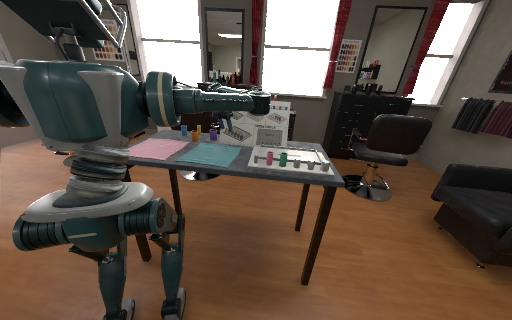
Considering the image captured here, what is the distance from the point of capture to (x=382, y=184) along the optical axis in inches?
91.21

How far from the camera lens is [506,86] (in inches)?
80.72

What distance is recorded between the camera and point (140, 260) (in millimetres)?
1215

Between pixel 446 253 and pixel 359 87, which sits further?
pixel 359 87

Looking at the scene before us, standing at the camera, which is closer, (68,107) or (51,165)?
(68,107)

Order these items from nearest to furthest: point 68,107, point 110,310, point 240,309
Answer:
point 68,107 → point 110,310 → point 240,309

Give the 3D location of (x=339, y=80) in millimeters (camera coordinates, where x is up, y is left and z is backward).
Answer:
(1267, -1331, -2857)

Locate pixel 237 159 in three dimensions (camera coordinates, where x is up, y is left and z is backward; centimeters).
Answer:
(0.3, 9.6, -93.4)

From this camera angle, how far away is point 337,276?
1.199 m

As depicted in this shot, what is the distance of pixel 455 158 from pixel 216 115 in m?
3.460

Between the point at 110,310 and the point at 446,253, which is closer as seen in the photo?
the point at 110,310

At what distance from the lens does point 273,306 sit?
1.019 meters

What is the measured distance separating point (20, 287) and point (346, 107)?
3.459m

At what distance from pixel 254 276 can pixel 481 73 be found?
145.08 inches

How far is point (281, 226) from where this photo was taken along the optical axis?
1573 millimetres

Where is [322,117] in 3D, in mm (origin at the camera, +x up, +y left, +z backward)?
(740, -1157, -3119)

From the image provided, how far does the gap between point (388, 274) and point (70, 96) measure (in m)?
1.840

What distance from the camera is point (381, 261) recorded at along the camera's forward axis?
1322 millimetres

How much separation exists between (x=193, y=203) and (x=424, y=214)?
2357 mm

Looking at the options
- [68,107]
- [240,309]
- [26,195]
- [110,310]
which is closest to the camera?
[68,107]

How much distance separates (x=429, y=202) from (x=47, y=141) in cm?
302.6

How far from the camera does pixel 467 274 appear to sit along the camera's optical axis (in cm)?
127.0

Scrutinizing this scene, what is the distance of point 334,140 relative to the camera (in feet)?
9.341
